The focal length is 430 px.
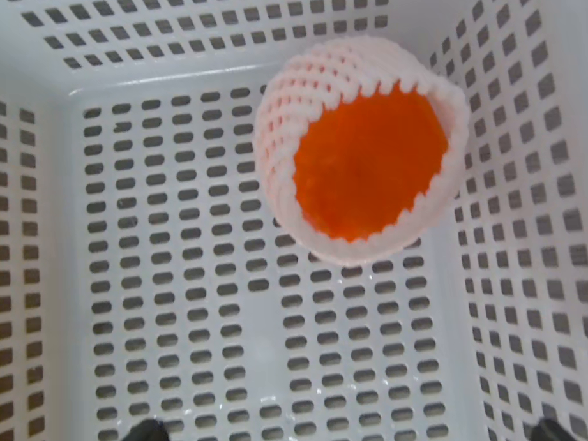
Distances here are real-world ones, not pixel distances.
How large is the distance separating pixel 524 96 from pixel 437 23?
6.8 centimetres

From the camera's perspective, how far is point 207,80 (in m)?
0.235

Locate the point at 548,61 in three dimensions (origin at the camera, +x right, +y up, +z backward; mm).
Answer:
(81, 47, -124)

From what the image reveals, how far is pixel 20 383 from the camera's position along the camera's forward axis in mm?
208

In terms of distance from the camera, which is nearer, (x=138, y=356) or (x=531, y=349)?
(x=531, y=349)

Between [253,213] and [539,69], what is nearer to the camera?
[539,69]

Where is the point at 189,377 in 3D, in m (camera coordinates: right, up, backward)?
(-0.049, -0.072, -0.227)

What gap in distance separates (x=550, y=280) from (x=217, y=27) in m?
0.177

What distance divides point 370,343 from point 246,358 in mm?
62

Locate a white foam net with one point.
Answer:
(288,120)

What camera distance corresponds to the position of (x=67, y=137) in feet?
0.795

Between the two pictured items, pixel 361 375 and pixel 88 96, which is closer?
pixel 361 375

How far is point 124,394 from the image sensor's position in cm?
22.9

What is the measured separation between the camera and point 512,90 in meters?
0.145

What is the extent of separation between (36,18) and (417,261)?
20.3 cm

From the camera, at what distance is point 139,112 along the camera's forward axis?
9.44 inches

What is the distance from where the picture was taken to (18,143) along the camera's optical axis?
21.8cm

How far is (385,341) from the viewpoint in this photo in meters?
0.213
